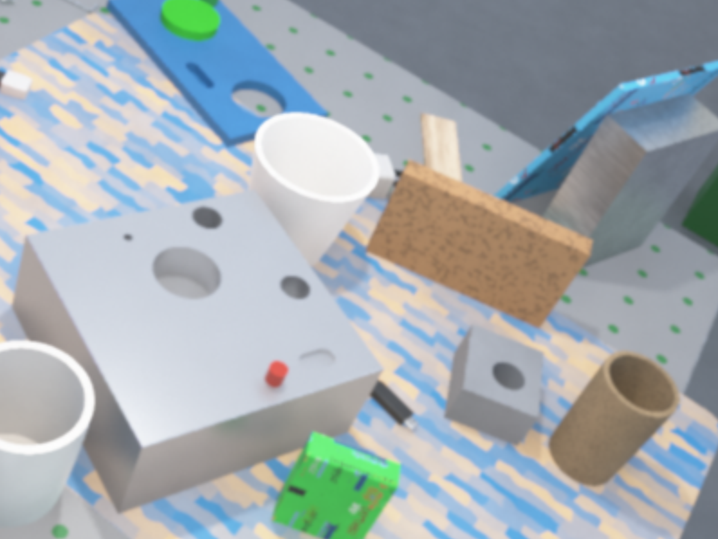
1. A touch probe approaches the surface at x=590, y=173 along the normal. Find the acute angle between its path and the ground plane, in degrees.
0
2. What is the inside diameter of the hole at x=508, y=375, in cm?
2.4
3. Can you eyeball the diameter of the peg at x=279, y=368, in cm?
1.2
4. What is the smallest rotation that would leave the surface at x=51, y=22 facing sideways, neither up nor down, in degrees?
90
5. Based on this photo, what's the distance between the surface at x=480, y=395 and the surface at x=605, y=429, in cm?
8.2
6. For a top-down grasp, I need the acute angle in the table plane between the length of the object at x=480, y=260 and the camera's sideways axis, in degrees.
15
